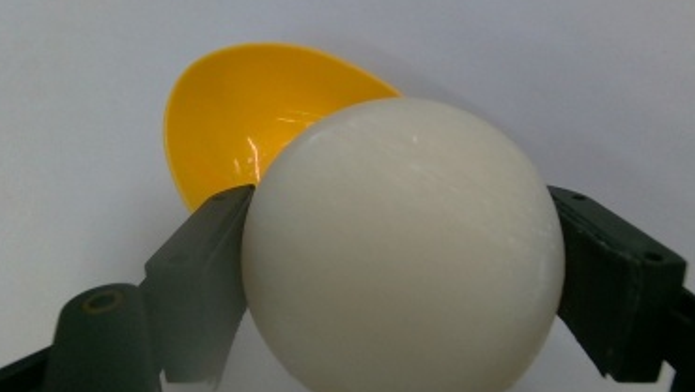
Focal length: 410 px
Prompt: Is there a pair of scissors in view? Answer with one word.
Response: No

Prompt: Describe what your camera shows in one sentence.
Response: A smooth, off-white ball-like object is held between two dark gripper fingers, with a glossy yellow-orange bowl-like object partly hidden behind it on a pale surface.

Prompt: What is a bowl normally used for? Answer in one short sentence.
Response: A bowl is normally used for holding food or other small items.

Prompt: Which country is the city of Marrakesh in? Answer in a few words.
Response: It is in Morocco.

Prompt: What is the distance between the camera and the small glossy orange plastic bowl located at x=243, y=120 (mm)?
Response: 161

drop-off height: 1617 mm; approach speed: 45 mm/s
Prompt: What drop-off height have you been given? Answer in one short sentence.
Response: The drop-off height is 1617 mm.

